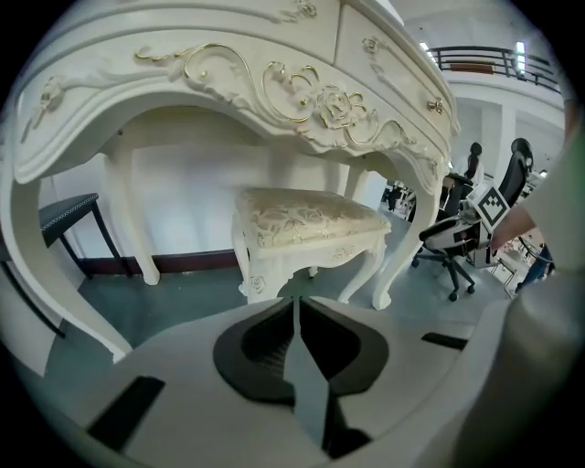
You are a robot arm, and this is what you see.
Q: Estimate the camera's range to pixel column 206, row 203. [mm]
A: roughly 464 millimetres
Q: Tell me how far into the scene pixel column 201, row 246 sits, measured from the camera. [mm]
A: roughly 534 millimetres
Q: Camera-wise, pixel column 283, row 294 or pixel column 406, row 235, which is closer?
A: pixel column 406, row 235
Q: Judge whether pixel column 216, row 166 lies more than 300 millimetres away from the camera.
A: yep
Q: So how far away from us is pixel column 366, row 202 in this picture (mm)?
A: roughly 845 millimetres
